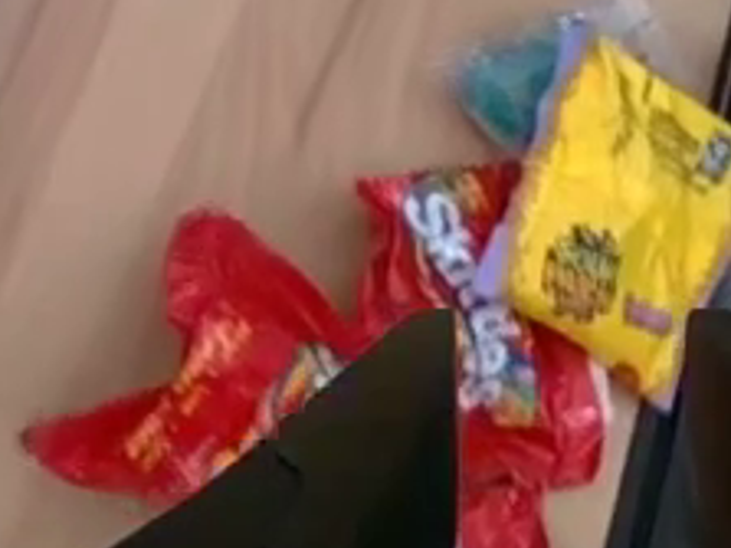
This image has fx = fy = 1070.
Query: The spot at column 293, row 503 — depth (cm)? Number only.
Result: 7
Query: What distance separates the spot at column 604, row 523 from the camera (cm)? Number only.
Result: 27
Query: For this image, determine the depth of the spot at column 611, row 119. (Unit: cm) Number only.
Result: 26
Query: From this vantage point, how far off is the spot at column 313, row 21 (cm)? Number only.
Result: 26
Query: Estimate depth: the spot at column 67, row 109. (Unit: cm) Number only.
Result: 23
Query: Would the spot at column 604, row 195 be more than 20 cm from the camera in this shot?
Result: yep
